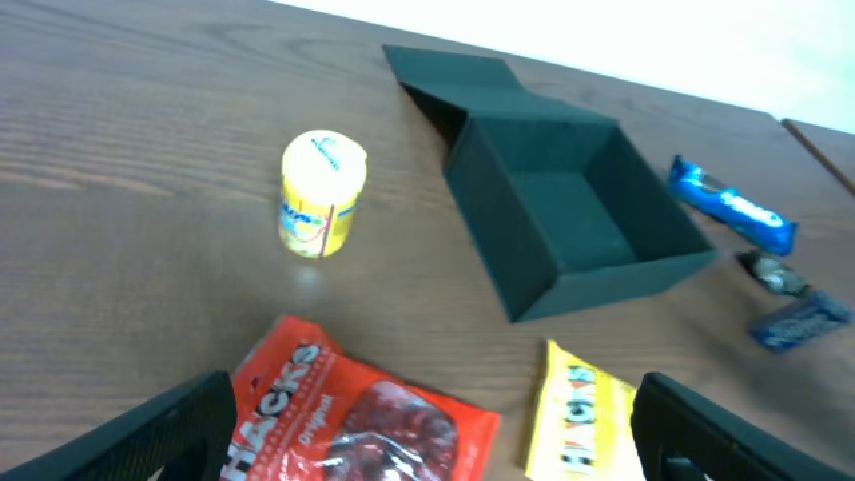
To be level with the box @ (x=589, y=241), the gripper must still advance 35.1 centimeters.
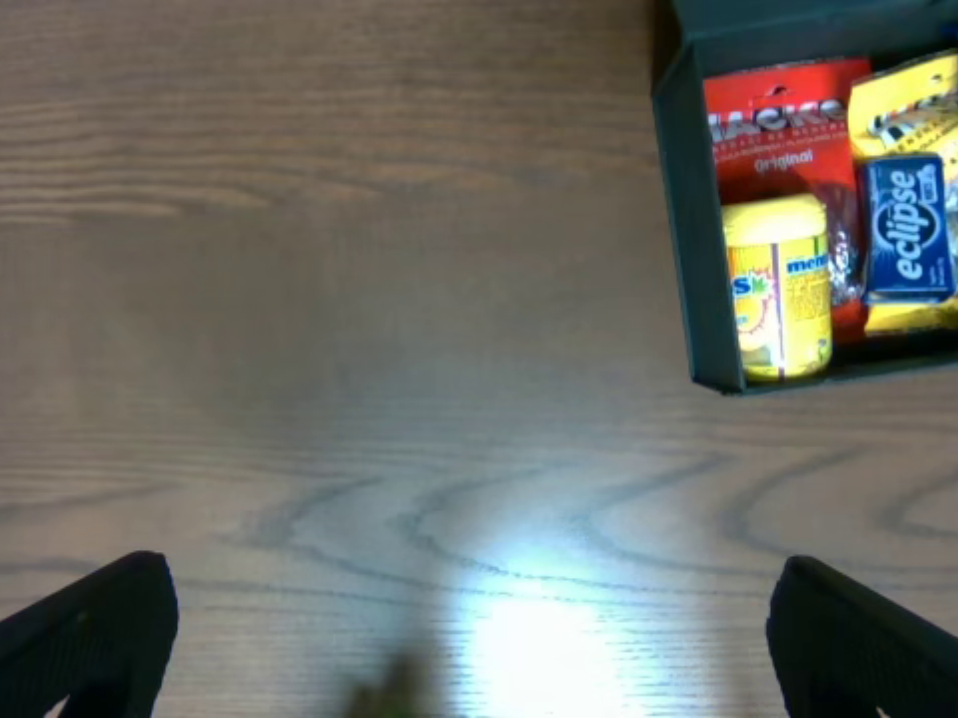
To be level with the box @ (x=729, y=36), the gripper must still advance 29.0 centimeters.
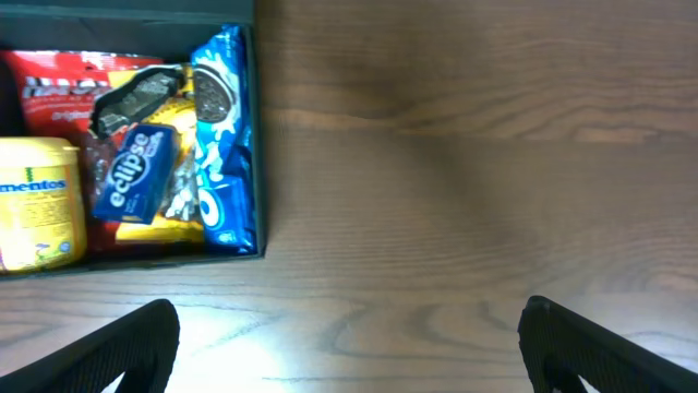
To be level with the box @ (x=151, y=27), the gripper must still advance 21.7 centimeters.
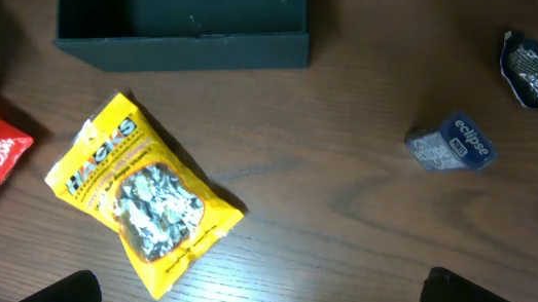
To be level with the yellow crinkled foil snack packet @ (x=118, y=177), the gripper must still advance 19.7 centimeters.
